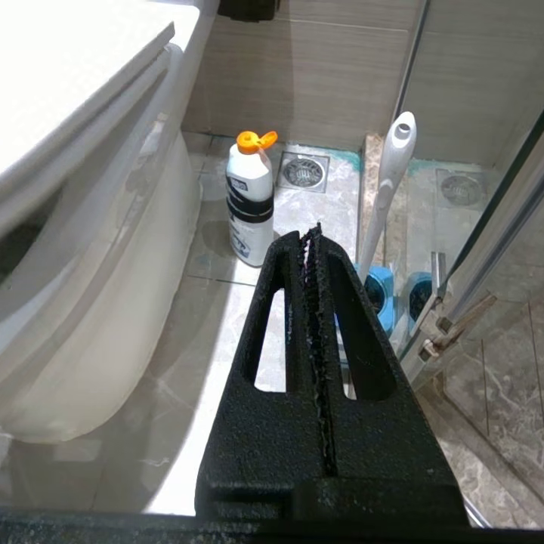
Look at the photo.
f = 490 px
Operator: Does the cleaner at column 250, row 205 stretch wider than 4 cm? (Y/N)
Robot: Y
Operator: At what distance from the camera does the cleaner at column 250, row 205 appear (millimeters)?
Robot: Close to 707 mm.
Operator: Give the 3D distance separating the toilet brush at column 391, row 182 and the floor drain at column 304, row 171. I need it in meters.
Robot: Looks like 0.524 m.
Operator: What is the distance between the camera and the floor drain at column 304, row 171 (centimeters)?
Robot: 95.7 cm or so.
